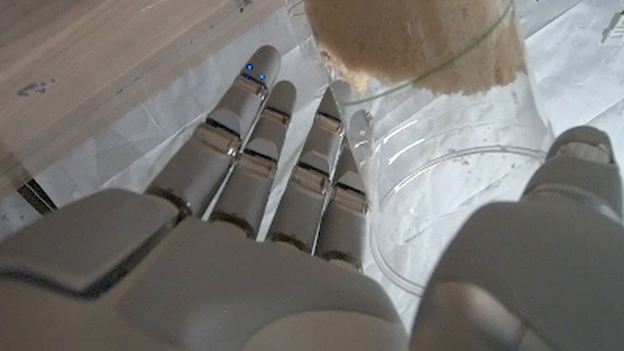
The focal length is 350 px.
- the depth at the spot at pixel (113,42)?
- 25.0cm
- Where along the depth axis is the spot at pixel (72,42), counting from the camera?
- 20.5cm
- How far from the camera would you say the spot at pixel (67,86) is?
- 27.6cm
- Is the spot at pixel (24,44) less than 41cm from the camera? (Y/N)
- Y
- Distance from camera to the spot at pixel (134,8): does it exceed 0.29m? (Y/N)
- N
